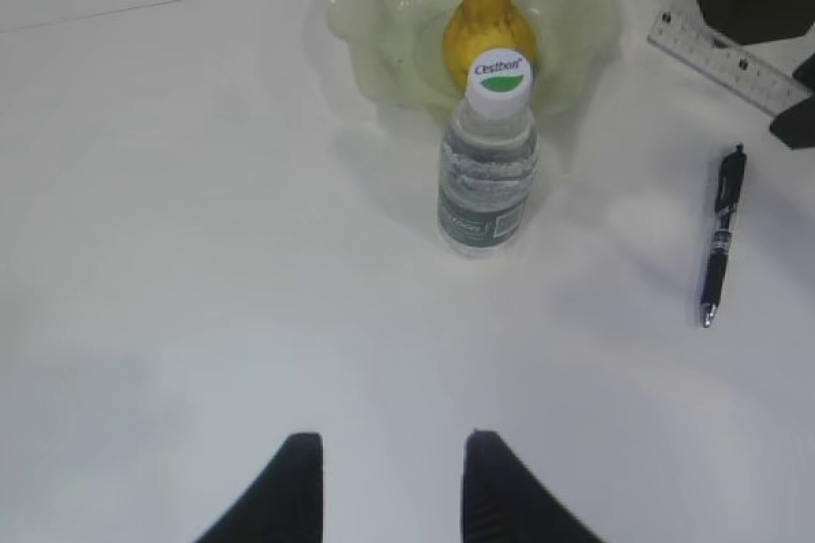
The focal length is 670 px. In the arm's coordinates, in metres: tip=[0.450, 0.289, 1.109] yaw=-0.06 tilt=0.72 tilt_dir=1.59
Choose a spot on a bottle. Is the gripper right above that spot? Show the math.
Bottle: at (489, 153)
Where the gripper would land: (415, 531)
Offset right in the picture ~ 0.043 m
Offset up in the picture ~ 0.195 m
Picture right, in the arm's axes = (cos(yaw), sin(yaw)) = (cos(-0.06), sin(-0.06)) = (0.998, -0.060)
Picture up, in the arm's axes = (-sin(yaw), cos(yaw)) = (0.060, 0.998)
Move = offset right * picture right + offset up * picture up = 0.043 * (0.998, -0.060) + 0.195 * (0.060, 0.998) = (0.055, 0.192) m
New position = tip + move = (0.450, 0.289) + (0.055, 0.192) = (0.505, 0.481) m
Distance to move = sqrt(0.055**2 + 0.192**2) = 0.200 m
Lined up (within 0.02 m)? 0.200 >= 0.02, so no
